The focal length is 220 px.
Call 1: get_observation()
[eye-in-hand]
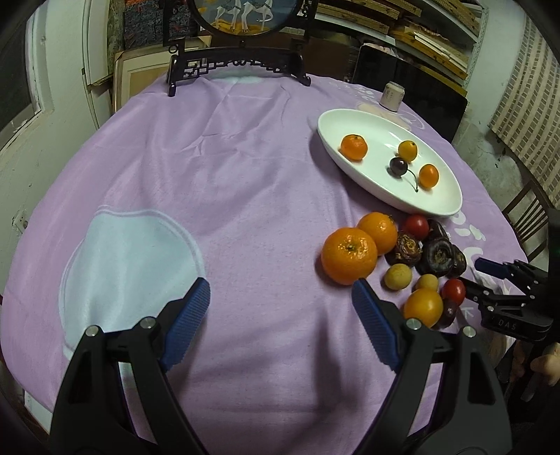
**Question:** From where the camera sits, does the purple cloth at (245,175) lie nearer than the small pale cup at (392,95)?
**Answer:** Yep

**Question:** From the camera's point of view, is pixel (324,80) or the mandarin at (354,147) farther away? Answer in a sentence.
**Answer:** Ranking the mandarin at (354,147) and pixel (324,80) by depth, the farther comes out as pixel (324,80).

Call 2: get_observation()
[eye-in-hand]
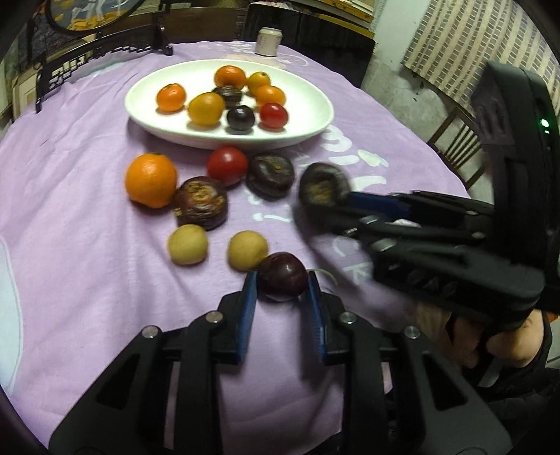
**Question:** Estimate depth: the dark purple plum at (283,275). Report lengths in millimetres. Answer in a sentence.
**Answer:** As far as I can tell, the dark purple plum at (283,275) is 107mm from the camera.

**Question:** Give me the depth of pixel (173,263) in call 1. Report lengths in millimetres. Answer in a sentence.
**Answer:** The picture puts pixel (173,263) in call 1 at a depth of 147mm.

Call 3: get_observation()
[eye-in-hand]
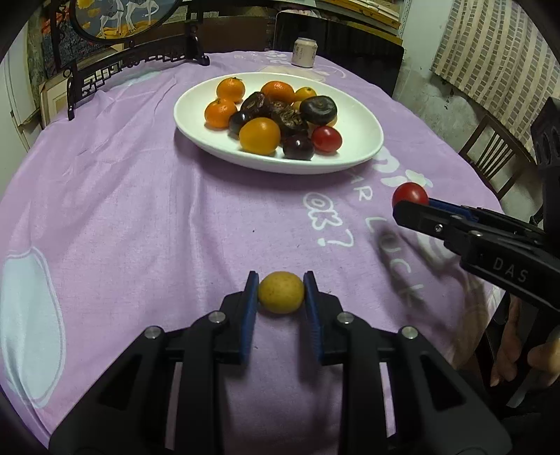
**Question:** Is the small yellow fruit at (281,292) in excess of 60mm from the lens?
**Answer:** Yep

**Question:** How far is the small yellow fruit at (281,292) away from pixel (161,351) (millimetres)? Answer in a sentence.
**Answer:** The direct distance between the small yellow fruit at (281,292) and pixel (161,351) works out to 66mm.

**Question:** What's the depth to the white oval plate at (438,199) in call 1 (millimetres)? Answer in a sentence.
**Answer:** The estimated depth of the white oval plate at (438,199) in call 1 from the camera is 263mm.

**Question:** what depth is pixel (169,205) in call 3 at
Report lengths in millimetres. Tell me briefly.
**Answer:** Pixel (169,205) in call 3 lies at roughly 157mm from the camera.

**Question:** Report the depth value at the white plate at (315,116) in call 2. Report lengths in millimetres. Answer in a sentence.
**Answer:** Along the camera's viewing axis, the white plate at (315,116) in call 2 is 243mm out.

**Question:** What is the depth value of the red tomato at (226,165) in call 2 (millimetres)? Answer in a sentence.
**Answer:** The distance between the lens and the red tomato at (226,165) in call 2 is 151mm.

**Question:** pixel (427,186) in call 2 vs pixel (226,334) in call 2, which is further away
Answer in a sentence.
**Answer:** Between pixel (427,186) in call 2 and pixel (226,334) in call 2, the object deeper in the scene is pixel (427,186) in call 2.

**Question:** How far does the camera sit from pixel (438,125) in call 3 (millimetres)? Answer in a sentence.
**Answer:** Along the camera's viewing axis, pixel (438,125) in call 3 is 1092mm out.

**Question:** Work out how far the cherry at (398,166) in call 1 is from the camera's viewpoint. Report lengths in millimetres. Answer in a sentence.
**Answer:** The estimated depth of the cherry at (398,166) in call 1 from the camera is 261mm.

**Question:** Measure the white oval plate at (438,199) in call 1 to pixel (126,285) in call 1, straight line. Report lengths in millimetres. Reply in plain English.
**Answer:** Straight-line distance, the white oval plate at (438,199) in call 1 to pixel (126,285) in call 1: 391mm.

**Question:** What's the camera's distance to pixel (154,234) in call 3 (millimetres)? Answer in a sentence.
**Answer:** From where the picture was taken, pixel (154,234) in call 3 is about 140mm away.

